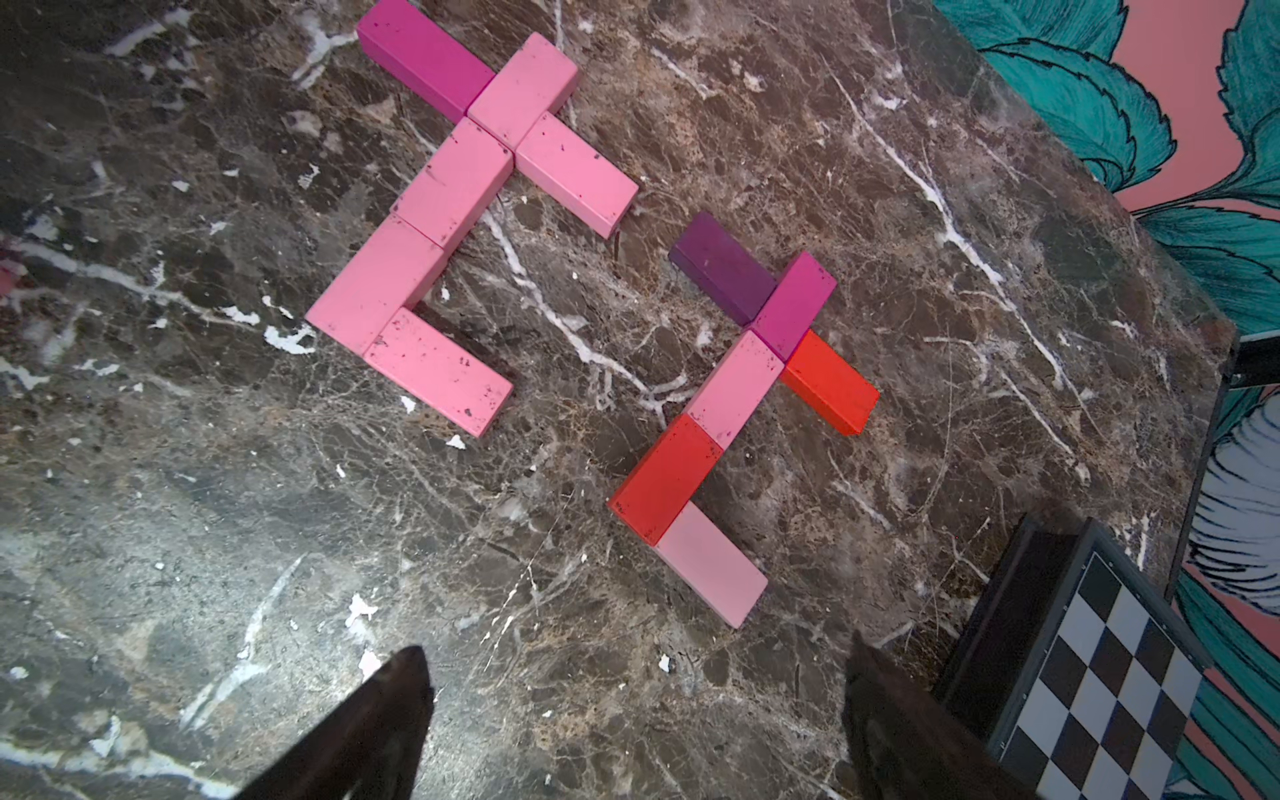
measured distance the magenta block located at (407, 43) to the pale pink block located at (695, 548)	27.6 cm
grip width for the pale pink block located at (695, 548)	3.0 cm
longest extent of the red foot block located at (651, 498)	6.0 cm
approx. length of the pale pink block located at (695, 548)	6.0 cm
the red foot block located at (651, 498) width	3.2 cm
